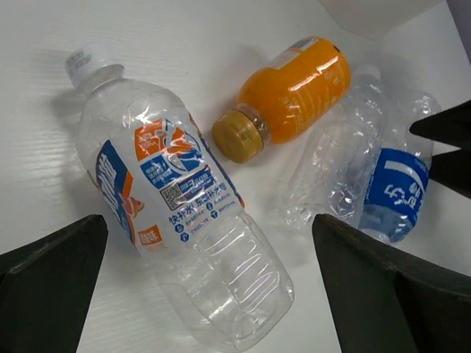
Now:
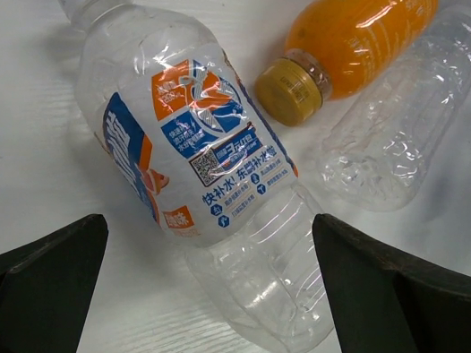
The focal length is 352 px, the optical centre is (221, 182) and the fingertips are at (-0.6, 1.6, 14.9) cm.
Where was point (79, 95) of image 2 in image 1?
[79, 141]
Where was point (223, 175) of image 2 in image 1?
[185, 202]
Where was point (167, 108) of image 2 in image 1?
[145, 152]
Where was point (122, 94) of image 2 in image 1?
[112, 141]
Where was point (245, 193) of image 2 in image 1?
[201, 217]
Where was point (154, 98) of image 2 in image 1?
[136, 144]
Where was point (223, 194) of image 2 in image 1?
[184, 217]
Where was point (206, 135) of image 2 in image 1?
[173, 173]
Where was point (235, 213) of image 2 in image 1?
[194, 231]
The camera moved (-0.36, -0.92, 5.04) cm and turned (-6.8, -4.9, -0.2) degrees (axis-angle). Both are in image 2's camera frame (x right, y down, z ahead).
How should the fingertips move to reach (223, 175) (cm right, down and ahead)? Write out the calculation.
Match in image 1: (185, 202)
Lens distortion: small
With the camera's turn undone = (185, 202) rotated by (6.8, 4.9, 0.2) degrees = (215, 160)
Shift in y = 160 - 175 = -15 px
Pixels from centre = 160 - 182 = -22 px
Depth = (focal length * move down - pixels from centre * move ahead) / shift = (352 * (-0.92) - (-22) * 5.04) / (-15) = (-323.84 - (-110.88)) / (-15) = -212.96 / (-15) = 14.2 cm
Right of the camera = (x - centre x) * depth / focal length = (223 - 221) * 14.2 / 352 = 0.1 cm
Down from the camera = (y - centre y) * depth / focal length = (175 - 182) * 14.2 / 352 = -0.3 cm
From the fingertips = (right, down, depth) - fingertips = (0.1, -0.3, 14.2) - (-0.6, 1.6, 14.9) = (0.7, -1.9, -0.7) cm
Between the fingers? maybe
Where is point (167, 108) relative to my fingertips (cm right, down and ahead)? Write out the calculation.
Match in image 1: (145, 152)
Lens distortion: small
With the camera's turn undone = (145, 152) rotated by (6.8, 4.9, 0.2) degrees = (175, 110)
Shift in x = 175 - 167 = 8 px, too small to triangulate
Depth: about 13.2 cm
Right of the camera = (x - centre x) * depth / focal length = (167 - 221) * 13.2 / 352 = -2.0 cm
Down from the camera = (y - centre y) * depth / focal length = (108 - 182) * 13.2 / 352 = -2.8 cm
From the fingertips = (right, down, depth) - fingertips = (-2.0, -2.8, 13.2) - (-0.6, 1.6, 14.9) = (-1.4, -4.4, -1.7) cm
Between the fingers? no
